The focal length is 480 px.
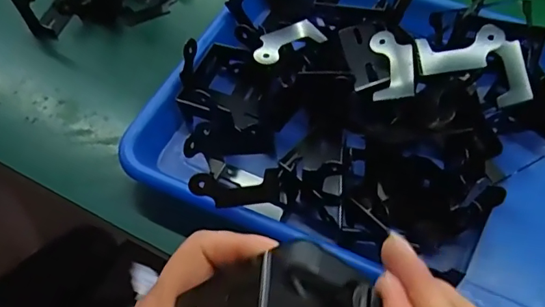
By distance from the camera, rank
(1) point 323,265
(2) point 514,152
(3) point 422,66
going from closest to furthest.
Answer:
(1) point 323,265 → (3) point 422,66 → (2) point 514,152

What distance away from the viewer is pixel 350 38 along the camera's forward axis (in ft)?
1.127

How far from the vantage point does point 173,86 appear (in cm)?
34.7

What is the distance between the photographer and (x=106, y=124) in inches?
14.51

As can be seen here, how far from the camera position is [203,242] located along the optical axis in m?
0.218

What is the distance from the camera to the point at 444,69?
11.61 inches

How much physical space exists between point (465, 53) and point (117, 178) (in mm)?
248

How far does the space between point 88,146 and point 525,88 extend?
0.302m

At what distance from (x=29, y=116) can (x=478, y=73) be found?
1.072 feet

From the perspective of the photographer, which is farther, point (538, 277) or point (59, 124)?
point (59, 124)

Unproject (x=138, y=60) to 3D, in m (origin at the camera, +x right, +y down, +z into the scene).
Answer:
(-0.127, -0.089, 0.462)

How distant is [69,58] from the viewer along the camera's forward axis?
44.1 centimetres

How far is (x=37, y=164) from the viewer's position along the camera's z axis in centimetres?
35.4

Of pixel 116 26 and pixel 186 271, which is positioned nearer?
pixel 186 271

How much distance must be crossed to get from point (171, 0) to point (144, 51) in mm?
54

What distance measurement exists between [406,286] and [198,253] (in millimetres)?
90

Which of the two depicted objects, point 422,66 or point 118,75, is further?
point 118,75

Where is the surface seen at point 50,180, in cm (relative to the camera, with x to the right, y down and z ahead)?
(-16.0, 1.9, 34.9)

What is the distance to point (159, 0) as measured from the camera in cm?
45.4

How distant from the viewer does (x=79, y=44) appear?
0.439 meters

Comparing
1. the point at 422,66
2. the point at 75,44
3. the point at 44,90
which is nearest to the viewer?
the point at 422,66

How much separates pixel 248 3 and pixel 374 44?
14.0cm

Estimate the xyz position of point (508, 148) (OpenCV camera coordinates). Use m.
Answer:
(0.167, -0.003, 0.342)
